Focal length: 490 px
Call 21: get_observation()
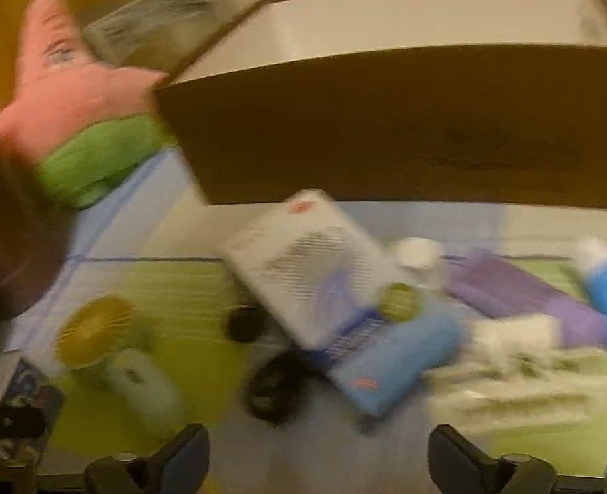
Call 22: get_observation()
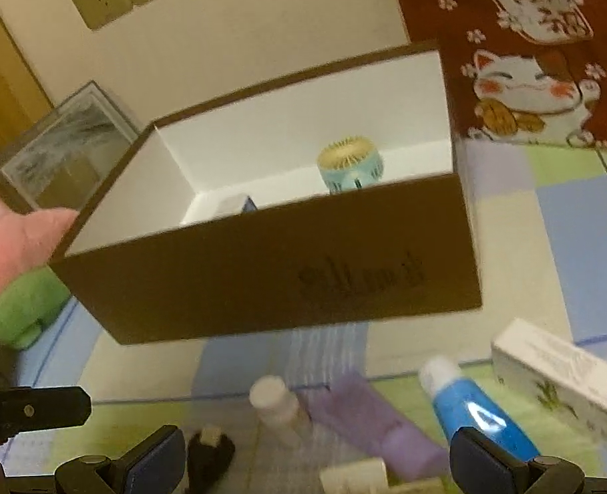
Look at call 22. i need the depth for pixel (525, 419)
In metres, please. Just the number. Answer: 0.268
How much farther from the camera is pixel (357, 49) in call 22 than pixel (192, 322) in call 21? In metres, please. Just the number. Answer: 0.316
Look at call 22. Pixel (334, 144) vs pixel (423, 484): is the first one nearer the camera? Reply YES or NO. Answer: NO
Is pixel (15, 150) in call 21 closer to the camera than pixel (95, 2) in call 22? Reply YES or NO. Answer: YES
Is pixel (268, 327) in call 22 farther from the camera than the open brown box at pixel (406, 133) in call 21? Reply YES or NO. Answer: YES
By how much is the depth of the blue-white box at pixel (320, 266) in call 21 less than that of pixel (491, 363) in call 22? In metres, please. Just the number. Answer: 0.065
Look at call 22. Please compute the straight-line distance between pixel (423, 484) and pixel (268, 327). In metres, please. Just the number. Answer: 0.198
